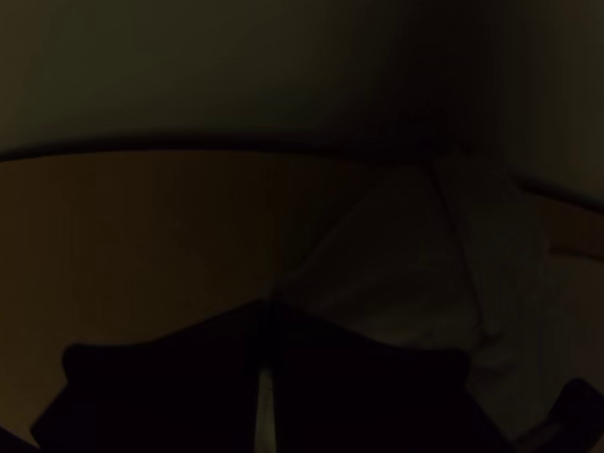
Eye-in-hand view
Does the spot at (299,291) fall at a range of less than 0.06 m from the camera?
No

what is distance of the spot at (175,116) to the camera
A rough figure will do.
0.16 m

Report the depth value at the spot at (147,162). A rough figure will do.
0.16 m

